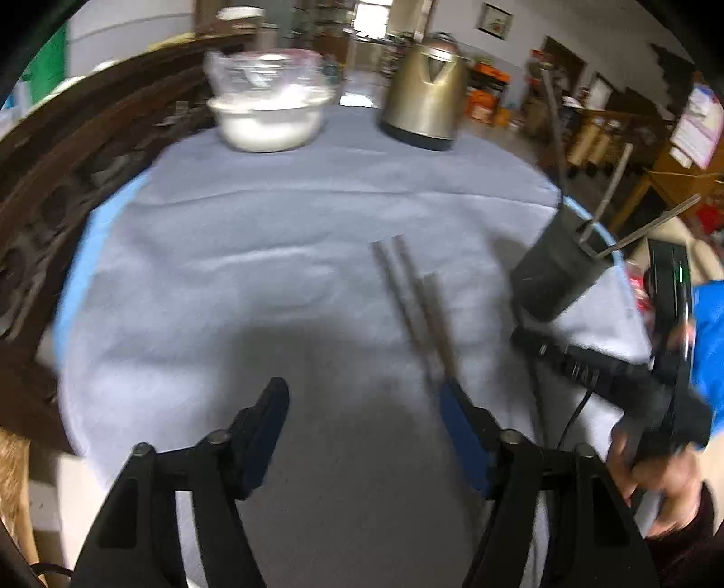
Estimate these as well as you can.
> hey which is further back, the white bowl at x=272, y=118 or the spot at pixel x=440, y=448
Probably the white bowl at x=272, y=118.
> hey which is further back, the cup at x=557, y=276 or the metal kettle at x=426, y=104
Probably the metal kettle.
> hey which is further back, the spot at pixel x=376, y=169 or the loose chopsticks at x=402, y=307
Probably the spot at pixel x=376, y=169.
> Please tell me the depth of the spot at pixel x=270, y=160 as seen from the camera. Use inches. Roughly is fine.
Estimated at 13 inches.
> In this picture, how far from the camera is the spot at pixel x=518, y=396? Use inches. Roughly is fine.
About 8 inches from the camera.
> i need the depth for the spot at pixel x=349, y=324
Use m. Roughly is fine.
I'd estimate 0.21 metres.
